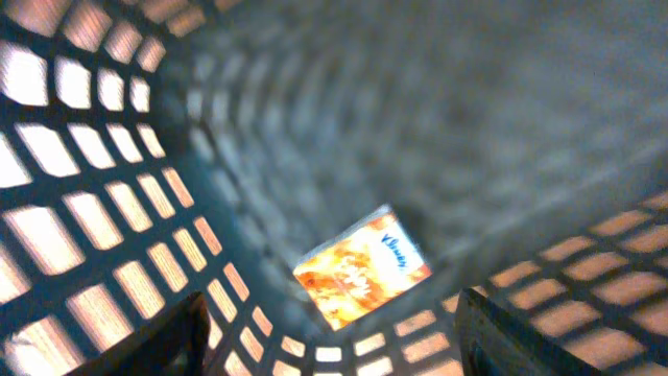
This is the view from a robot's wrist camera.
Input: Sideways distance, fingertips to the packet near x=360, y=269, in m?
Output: right: 0.017 metres
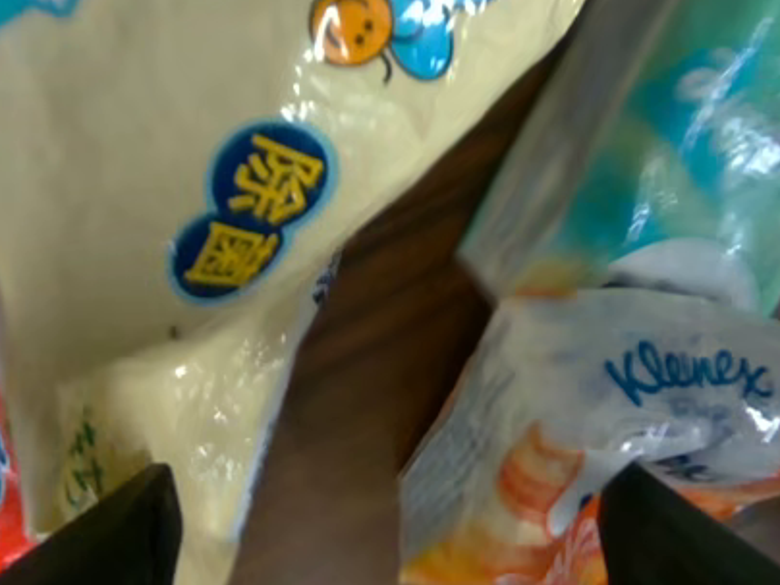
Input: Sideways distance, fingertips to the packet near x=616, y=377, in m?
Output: right: 0.033 metres
